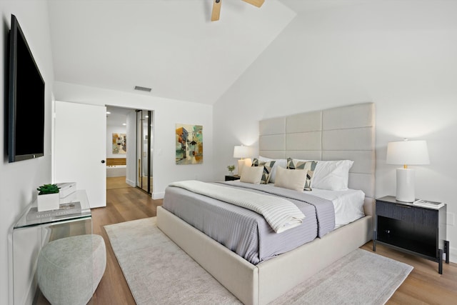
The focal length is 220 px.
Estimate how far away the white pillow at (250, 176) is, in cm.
353.3
